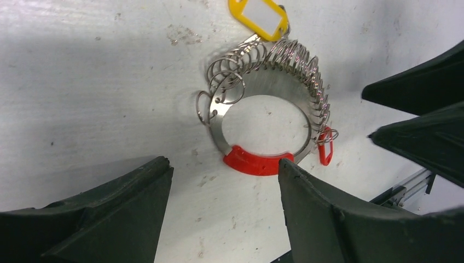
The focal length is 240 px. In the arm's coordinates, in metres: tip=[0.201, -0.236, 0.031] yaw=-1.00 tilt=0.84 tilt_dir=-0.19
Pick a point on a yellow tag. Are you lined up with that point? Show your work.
Yellow tag: pixel (260, 13)
Spot straight below the gripper: (203, 150)
Error right in the image ≈ 0.047 m
Error up in the image ≈ 0.091 m
Image right, in the arm's axes = (cos(yaw), sin(yaw)) = (cos(-1.00), sin(-1.00)) = (0.540, -0.841)
Image up, in the arm's axes = (-sin(yaw), cos(yaw)) = (0.841, 0.540)
Move = error right * image right + error up * image up = 0.047 * (0.540, -0.841) + 0.091 * (0.841, 0.540) = (0.102, 0.010) m
Goal = tip + move = (0.201, -0.236) + (0.102, 0.010) = (0.303, -0.226) m
Distance to move = sqrt(0.102^2 + 0.010^2) = 0.102 m
Lined up (within 0.02 m)? 0.102 >= 0.02, so no
